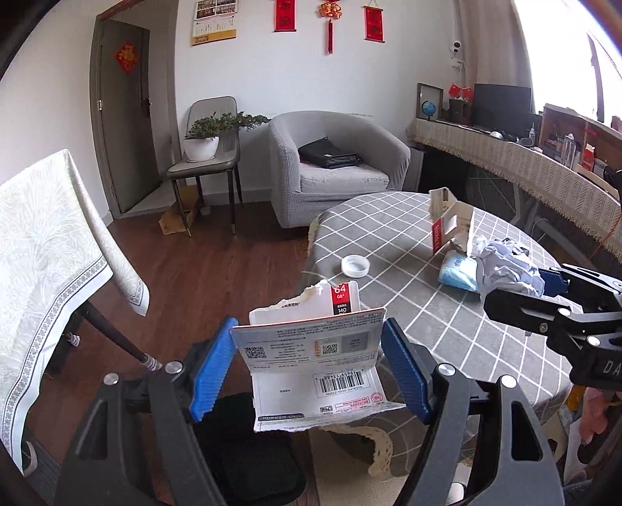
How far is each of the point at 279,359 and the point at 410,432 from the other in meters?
0.179

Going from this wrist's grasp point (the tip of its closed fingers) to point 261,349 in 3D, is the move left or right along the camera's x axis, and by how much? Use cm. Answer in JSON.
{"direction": "left", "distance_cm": 2.4}

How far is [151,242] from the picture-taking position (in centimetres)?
131.6

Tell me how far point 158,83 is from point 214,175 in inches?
62.06

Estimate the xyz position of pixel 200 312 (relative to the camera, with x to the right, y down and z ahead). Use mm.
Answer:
(-436, 218, 873)

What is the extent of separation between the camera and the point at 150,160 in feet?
6.850

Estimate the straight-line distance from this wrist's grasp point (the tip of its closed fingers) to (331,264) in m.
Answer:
0.152

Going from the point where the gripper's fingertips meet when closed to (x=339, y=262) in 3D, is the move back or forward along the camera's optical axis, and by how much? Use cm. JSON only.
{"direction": "forward", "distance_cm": 15.1}

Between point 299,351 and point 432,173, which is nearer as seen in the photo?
point 299,351

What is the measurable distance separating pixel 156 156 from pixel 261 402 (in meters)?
2.978

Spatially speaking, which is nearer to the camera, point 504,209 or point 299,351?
point 299,351

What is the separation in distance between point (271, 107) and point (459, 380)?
1707 millimetres

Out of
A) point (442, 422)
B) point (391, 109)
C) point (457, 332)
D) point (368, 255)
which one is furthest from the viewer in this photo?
point (391, 109)

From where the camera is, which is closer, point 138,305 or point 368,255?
point 368,255

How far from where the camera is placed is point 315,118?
1370 mm

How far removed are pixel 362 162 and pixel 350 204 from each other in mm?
1059

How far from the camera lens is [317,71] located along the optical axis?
1.250m

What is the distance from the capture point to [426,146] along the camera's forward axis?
140.7 centimetres

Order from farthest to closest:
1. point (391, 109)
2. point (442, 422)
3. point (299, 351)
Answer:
point (391, 109) > point (299, 351) > point (442, 422)

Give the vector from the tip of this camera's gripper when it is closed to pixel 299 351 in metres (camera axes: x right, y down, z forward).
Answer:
(-0.005, 0.012, -0.016)

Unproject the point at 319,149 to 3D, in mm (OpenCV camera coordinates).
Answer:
(61, -646, 1322)

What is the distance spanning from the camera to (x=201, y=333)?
787 millimetres

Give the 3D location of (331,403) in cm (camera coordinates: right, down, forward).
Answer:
(1.2, 7.9, 11.2)

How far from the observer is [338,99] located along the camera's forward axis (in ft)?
4.531

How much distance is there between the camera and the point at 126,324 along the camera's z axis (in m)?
0.779

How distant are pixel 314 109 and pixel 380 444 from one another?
172.2cm

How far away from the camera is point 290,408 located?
0.354ft
